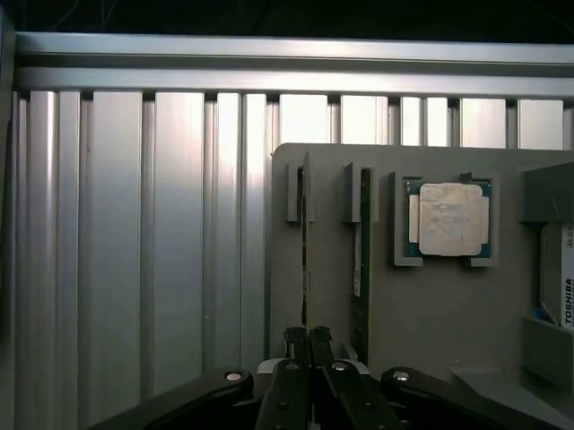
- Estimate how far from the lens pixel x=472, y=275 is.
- Estimated at 22.2 centimeters.
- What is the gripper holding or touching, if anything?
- The gripper appears to be gripping a thin, upright board in the leftmost slot of the grey holder.
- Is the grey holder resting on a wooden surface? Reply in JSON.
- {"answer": "no"}
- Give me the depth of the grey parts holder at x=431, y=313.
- Somewhere near 22.1 centimeters.
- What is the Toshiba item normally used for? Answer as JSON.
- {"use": "storing computer data"}
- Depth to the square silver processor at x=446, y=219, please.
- It's 20.9 centimeters away.
